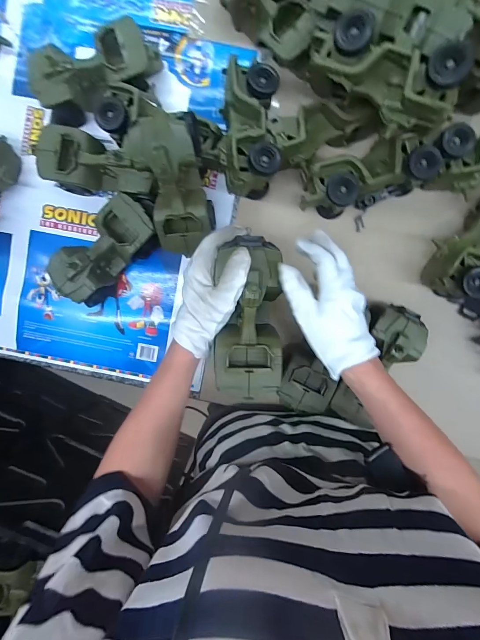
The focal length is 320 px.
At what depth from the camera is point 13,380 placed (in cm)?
108.1

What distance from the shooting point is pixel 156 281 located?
0.531m

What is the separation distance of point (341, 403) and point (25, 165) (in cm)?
62.9

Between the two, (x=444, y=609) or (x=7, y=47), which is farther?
(x=7, y=47)

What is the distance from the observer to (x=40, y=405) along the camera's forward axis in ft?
3.401

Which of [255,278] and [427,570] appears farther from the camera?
[255,278]

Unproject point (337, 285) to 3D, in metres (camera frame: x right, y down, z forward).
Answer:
(0.102, -0.036, 0.333)

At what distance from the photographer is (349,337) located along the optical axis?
0.327 meters

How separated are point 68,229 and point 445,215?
24.37 inches

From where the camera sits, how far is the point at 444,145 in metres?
0.433

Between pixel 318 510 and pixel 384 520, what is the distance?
48mm

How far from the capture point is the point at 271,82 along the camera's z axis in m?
0.435

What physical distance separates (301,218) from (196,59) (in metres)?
0.298

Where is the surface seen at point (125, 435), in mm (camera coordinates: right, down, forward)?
(-123, 123, 342)

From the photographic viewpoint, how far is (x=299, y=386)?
47.1 cm

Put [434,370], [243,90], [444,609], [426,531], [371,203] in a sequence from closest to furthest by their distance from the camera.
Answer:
[444,609] → [426,531] → [243,90] → [371,203] → [434,370]

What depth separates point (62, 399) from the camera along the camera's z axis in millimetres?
1113

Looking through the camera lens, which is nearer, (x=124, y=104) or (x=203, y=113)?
(x=124, y=104)

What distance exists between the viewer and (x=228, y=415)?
0.483 m

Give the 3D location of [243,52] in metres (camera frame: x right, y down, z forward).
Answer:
(0.006, -0.419, 0.501)

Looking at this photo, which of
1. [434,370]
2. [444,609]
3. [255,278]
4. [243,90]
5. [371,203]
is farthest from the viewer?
[434,370]

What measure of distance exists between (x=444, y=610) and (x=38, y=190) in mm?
674

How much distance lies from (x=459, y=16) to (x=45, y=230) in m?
0.617
